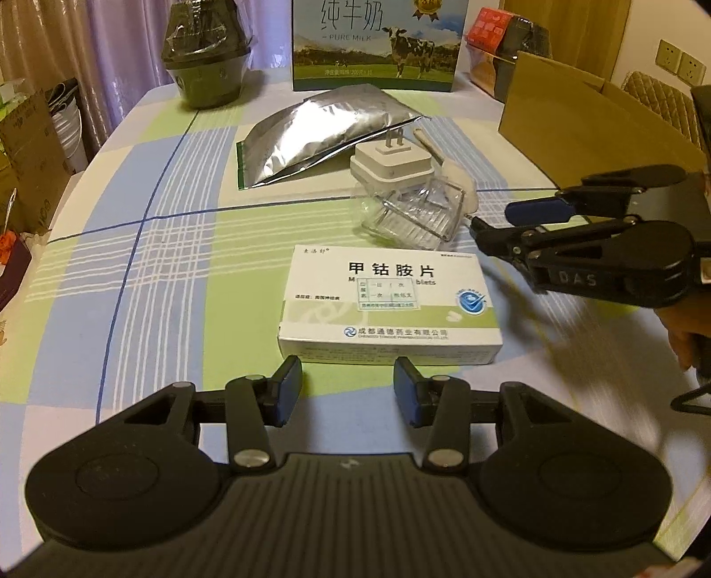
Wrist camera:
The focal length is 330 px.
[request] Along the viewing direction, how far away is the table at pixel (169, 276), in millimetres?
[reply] 211 mm.
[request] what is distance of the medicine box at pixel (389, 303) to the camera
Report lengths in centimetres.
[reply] 17.6 cm.
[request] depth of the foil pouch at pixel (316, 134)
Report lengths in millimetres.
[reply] 277 mm.
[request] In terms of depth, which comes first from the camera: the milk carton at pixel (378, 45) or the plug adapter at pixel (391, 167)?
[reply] The plug adapter.
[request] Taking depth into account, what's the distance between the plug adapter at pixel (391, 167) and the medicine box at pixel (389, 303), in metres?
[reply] 0.130 m.
